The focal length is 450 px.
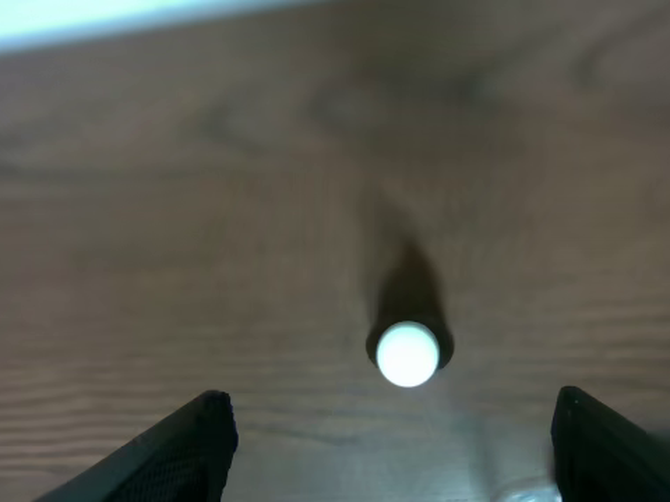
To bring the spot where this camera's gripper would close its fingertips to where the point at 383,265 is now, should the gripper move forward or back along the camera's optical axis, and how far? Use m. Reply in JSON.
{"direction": "forward", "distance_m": 0.225}

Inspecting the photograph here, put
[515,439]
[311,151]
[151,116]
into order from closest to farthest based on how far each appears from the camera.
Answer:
[515,439]
[311,151]
[151,116]

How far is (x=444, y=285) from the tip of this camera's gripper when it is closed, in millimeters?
227

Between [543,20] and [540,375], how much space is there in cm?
25.4

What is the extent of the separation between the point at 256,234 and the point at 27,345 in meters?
0.195

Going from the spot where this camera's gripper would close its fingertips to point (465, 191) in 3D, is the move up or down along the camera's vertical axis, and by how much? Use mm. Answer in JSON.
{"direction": "up", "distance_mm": 76}

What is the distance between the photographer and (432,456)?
0.303 m

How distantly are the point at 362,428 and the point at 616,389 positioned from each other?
174 mm

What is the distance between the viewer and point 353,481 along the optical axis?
311 millimetres

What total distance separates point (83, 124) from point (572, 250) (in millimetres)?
380

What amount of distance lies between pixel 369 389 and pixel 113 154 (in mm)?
263

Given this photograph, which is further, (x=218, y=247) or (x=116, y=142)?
(x=116, y=142)

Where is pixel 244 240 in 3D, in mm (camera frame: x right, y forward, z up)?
(-65, 340, 8)

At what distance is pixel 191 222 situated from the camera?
34.9 cm

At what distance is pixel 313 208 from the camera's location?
33.3 cm

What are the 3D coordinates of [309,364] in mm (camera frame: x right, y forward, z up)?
(-17, 324, -80)

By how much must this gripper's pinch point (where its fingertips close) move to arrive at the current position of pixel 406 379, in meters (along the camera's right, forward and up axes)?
(0.024, 0.111, -0.025)

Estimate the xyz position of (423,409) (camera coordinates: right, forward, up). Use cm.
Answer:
(6.1, 30.7, -10.9)

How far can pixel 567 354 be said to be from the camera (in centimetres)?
29.1

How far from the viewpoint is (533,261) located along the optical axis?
30.1cm

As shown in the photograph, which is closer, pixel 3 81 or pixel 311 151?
pixel 311 151

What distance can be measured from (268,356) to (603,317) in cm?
23.4

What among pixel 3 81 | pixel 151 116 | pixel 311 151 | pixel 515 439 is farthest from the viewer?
pixel 3 81

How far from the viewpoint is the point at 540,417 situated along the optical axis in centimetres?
8.2

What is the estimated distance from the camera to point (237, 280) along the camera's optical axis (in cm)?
33.9

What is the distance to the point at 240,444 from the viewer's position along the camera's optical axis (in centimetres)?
32.8

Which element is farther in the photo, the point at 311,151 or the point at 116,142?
the point at 116,142
